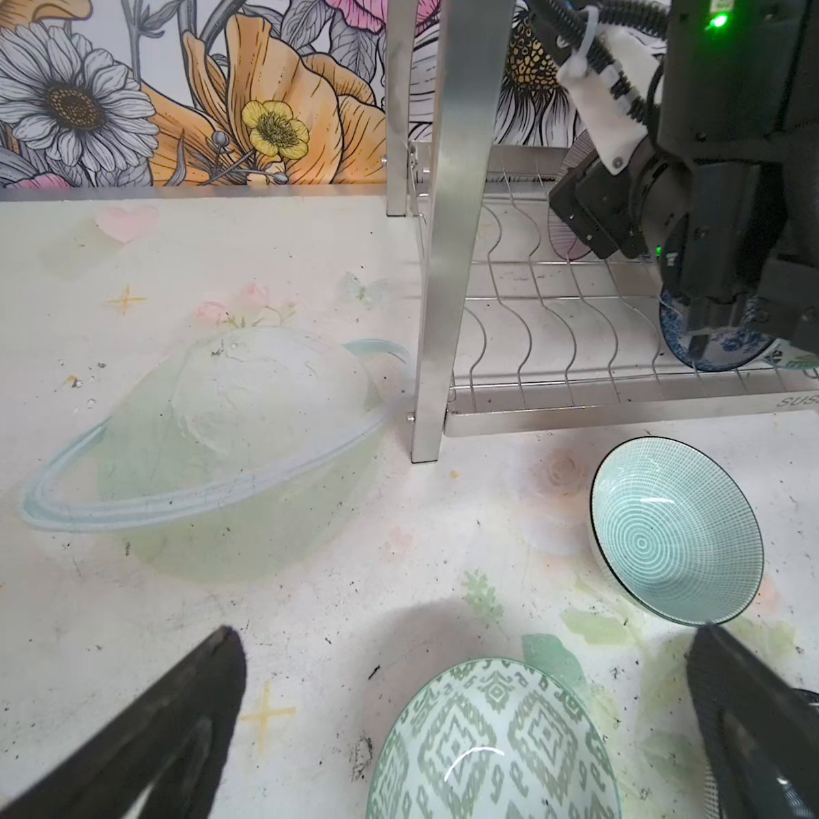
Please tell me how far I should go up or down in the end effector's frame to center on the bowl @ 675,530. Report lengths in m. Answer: Down 0.146 m
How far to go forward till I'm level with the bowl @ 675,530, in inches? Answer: 7.7 in
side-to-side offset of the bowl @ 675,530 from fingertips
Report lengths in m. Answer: Right 0.153 m
